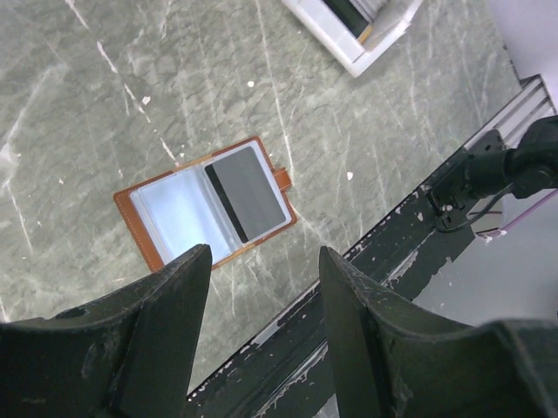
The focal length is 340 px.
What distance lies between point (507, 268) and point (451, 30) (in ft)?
1.29

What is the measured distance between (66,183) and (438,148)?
1.542ft

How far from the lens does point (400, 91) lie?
0.47 m

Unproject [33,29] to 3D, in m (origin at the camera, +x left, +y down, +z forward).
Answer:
(0.206, -0.153, 0.285)

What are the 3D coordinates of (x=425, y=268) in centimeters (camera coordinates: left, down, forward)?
(-20.1, 7.8, 46.3)

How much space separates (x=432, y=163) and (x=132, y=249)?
1.343 ft

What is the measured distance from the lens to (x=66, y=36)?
0.968 feet

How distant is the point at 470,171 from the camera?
0.49 metres

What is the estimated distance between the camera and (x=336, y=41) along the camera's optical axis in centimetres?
38.9

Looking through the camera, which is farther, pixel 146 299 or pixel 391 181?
pixel 391 181

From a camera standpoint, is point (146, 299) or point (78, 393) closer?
point (78, 393)

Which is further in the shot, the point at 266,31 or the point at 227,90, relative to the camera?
the point at 266,31

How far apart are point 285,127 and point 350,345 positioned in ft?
1.03

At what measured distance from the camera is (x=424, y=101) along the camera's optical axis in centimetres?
49.0

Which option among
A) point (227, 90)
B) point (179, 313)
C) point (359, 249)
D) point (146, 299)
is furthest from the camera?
point (359, 249)

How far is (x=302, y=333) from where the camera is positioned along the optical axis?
378mm

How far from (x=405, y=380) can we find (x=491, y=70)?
664mm

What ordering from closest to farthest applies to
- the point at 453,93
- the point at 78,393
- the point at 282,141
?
the point at 78,393, the point at 282,141, the point at 453,93

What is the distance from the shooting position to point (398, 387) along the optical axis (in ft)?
0.22

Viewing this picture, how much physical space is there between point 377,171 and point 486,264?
0.25 m

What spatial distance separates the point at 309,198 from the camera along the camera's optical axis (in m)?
0.40

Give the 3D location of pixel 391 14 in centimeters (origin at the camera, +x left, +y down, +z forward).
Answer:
(-13.5, -23.7, 40.6)

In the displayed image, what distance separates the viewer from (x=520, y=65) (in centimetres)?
63.9
